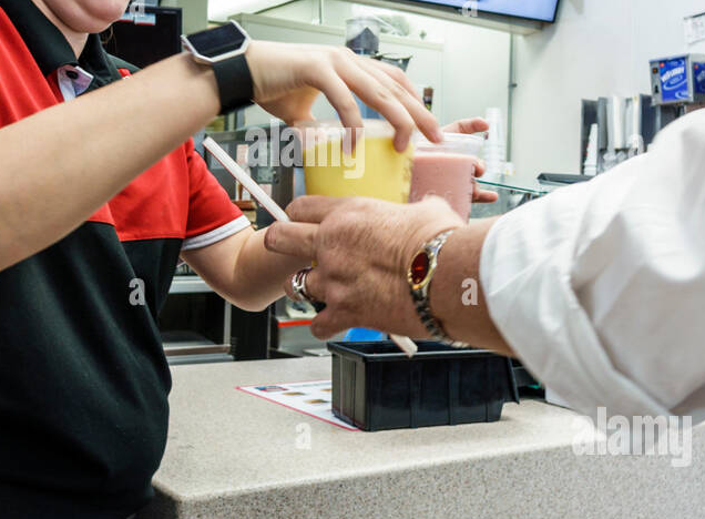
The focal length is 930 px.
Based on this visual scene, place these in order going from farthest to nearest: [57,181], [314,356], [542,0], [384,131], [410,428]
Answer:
[542,0], [314,356], [410,428], [384,131], [57,181]

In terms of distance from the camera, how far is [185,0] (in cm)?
426

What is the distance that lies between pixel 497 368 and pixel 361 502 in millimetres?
447

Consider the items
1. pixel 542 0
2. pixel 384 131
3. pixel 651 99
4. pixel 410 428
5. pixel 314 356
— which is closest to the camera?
pixel 384 131

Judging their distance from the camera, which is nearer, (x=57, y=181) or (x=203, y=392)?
(x=57, y=181)

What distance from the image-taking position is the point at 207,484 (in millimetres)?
1308

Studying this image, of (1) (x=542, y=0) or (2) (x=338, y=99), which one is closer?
(2) (x=338, y=99)

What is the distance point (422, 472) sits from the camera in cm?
147

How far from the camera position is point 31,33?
1108 millimetres

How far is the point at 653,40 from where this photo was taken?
456cm

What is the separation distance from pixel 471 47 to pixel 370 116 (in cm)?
439

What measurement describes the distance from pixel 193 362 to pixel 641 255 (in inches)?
103

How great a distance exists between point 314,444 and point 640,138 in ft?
9.44

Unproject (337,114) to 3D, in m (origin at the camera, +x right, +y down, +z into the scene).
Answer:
(-0.02, -0.17, 1.05)

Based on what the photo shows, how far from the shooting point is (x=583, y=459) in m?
1.67

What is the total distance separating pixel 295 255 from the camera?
3.38ft

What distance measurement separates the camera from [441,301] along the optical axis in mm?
815

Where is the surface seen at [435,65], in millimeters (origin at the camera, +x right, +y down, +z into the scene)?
(484, -1141, 5459)

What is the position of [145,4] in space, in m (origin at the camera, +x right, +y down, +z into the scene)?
(-0.83, -1.03, 3.67)

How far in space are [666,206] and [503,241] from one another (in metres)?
0.15

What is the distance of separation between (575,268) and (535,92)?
4.68 m

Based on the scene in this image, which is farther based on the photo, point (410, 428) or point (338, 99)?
point (410, 428)

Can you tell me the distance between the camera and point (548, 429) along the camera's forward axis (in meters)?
1.72
